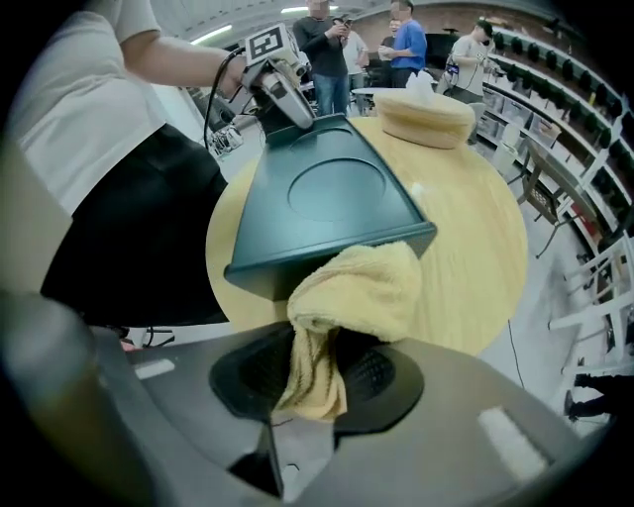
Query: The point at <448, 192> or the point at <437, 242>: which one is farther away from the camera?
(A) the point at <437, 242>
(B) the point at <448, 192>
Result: (B)
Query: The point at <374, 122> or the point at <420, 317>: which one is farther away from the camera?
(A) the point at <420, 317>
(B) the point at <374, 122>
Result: (B)
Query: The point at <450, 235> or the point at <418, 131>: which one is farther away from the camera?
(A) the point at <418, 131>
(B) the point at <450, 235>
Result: (A)
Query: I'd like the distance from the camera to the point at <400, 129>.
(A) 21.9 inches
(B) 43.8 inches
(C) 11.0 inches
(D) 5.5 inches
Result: (C)
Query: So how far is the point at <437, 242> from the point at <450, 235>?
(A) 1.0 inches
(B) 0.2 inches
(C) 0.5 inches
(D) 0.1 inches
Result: (A)
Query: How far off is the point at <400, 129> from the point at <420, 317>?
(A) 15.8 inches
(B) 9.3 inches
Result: (A)
